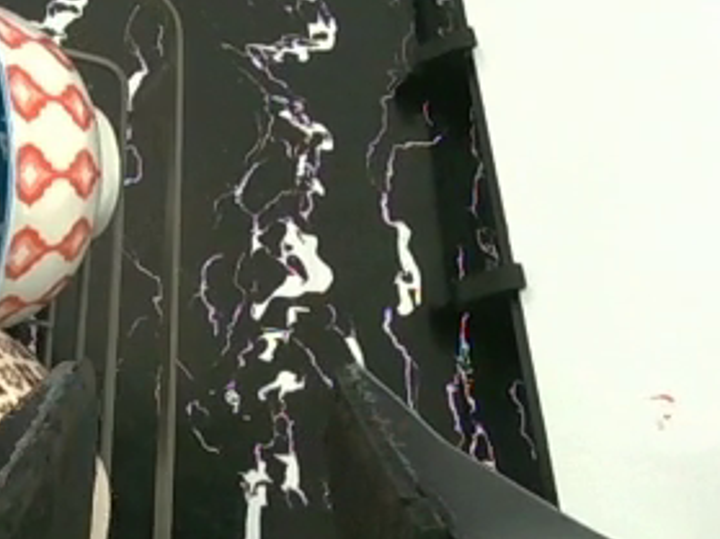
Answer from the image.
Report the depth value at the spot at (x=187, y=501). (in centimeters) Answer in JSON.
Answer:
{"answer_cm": 38.1}
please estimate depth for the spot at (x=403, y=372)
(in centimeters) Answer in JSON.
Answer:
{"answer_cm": 46.0}
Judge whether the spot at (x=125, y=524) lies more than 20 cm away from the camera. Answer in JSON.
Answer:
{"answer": true}
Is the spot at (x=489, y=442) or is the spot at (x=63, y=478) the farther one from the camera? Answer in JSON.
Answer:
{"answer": "spot at (x=489, y=442)"}
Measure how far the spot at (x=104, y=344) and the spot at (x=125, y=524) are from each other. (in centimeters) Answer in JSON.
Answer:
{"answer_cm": 7.4}
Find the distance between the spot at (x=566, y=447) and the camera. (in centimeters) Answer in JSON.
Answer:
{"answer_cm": 43.7}
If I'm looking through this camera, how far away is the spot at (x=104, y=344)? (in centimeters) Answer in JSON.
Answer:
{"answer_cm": 39.7}
